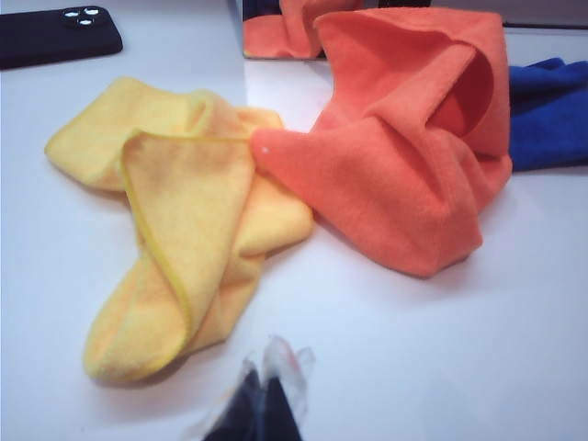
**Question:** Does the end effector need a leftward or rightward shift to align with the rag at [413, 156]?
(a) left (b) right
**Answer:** (b) right

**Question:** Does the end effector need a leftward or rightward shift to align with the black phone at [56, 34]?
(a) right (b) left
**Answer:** (b) left

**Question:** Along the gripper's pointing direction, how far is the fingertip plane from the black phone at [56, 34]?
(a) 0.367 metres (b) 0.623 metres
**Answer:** (a) 0.367 metres

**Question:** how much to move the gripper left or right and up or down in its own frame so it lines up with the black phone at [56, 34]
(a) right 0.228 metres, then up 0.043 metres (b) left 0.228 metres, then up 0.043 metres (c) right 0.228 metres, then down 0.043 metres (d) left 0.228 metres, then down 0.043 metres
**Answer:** (b) left 0.228 metres, then up 0.043 metres

